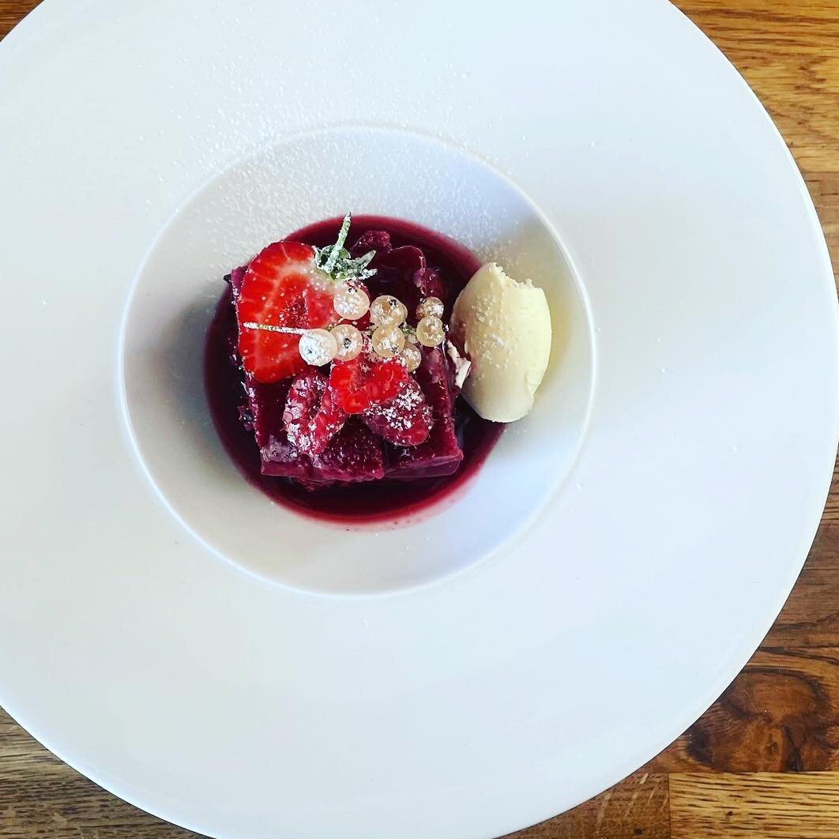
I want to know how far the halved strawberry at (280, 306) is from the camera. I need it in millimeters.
370 millimeters
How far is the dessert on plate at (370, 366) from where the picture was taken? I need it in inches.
14.4 inches
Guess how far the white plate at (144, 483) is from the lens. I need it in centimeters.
37.7 centimeters
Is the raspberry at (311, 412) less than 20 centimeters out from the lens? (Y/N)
N
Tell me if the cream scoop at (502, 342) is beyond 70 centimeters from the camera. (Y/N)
N
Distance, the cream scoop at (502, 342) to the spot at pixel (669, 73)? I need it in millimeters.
93 millimeters
